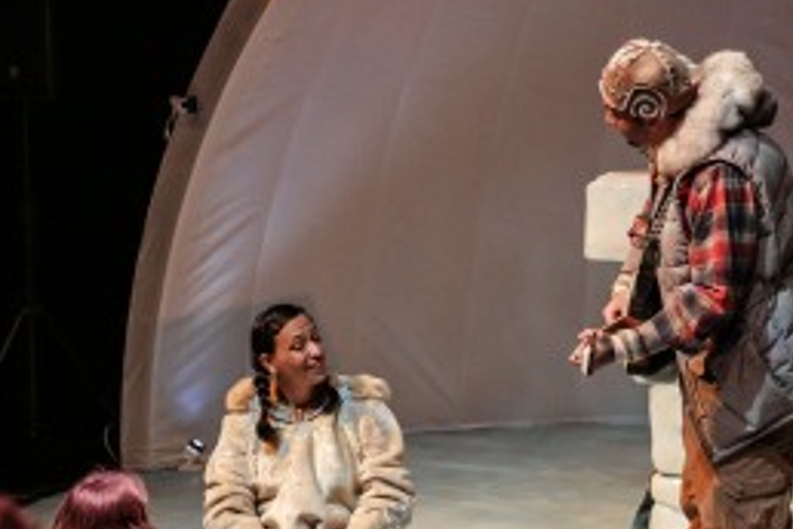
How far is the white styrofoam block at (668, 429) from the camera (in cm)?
711.3
